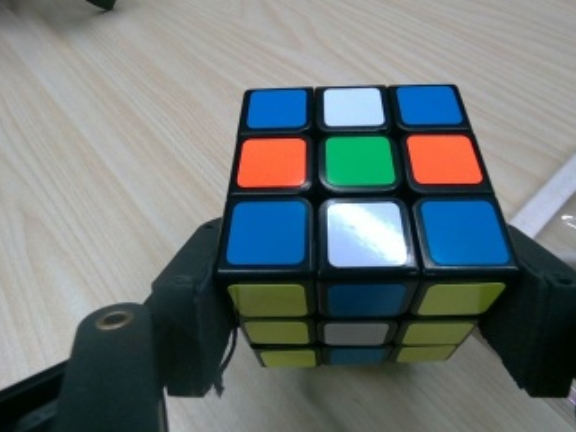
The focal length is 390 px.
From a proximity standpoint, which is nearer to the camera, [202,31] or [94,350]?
[94,350]

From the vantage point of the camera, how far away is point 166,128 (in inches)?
8.14

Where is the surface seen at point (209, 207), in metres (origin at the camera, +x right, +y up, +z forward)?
(-0.034, 0.004, 0.175)

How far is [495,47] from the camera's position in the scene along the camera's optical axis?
0.232m

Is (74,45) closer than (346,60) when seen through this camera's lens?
No

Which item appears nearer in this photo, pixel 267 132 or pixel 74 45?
pixel 267 132

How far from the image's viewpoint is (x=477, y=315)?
76 millimetres

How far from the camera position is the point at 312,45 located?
24.3 cm

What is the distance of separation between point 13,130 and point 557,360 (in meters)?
0.250

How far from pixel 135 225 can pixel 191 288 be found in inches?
4.66

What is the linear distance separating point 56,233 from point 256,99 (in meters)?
0.126

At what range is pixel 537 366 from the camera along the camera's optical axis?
0.066m

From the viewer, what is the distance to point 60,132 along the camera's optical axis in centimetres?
21.0

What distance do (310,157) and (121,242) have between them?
0.116 meters

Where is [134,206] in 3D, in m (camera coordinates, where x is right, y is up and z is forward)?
(-0.068, 0.004, 0.179)

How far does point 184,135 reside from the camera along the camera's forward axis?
20.3 centimetres

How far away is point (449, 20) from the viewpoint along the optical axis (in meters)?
0.252

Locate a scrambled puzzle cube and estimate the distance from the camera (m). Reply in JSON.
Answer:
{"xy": [362, 193], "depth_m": 0.075}
